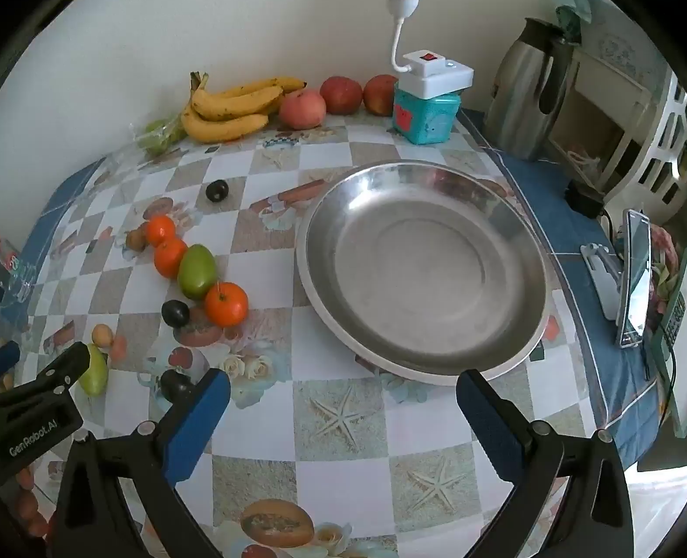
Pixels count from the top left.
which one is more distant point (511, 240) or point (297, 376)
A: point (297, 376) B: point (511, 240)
B
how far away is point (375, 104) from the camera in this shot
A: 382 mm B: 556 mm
A
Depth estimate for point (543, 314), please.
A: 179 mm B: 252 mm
A
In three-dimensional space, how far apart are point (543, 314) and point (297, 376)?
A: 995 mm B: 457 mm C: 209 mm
C
